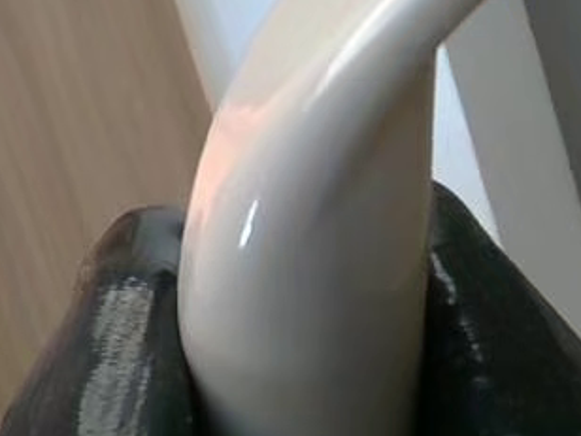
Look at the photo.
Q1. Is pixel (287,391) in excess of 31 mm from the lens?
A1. yes

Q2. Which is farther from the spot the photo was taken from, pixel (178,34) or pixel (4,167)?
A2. Probably pixel (178,34).

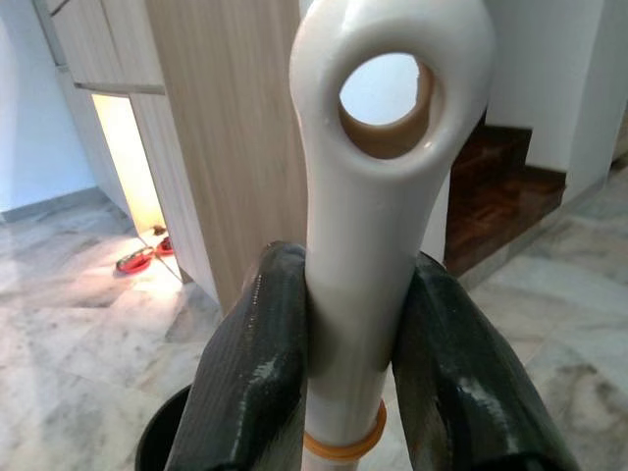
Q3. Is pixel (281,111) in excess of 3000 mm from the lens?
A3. no

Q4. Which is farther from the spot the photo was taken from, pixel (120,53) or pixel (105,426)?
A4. Probably pixel (120,53).

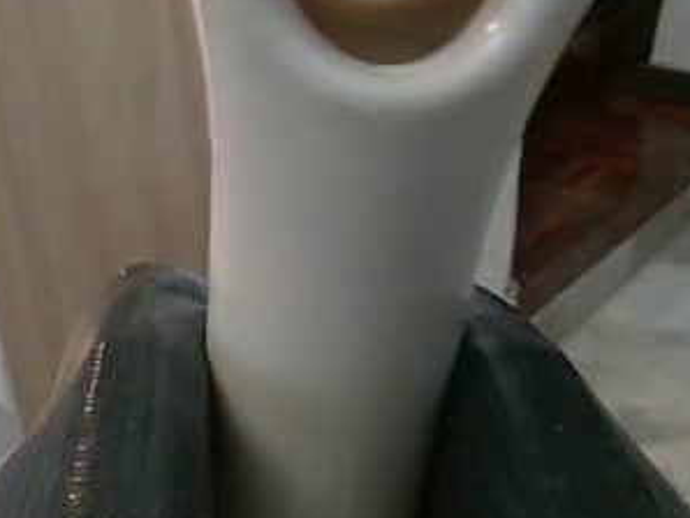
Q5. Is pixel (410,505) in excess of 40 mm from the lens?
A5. yes

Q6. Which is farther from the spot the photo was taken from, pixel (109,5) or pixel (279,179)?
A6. Probably pixel (109,5).

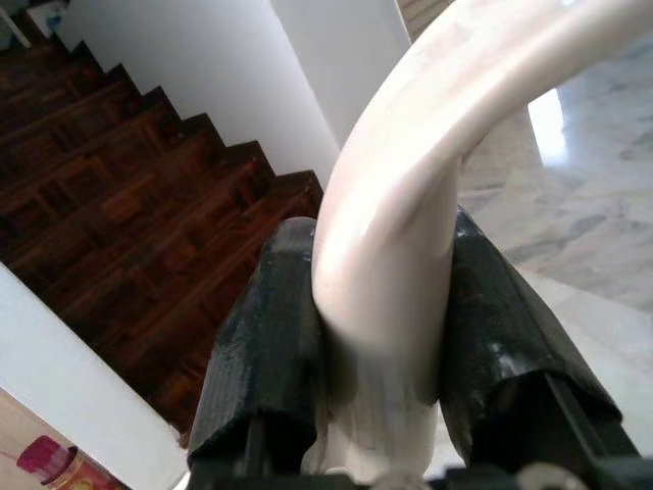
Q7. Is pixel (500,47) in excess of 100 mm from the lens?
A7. no

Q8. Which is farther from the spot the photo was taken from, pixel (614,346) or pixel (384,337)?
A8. Probably pixel (614,346).

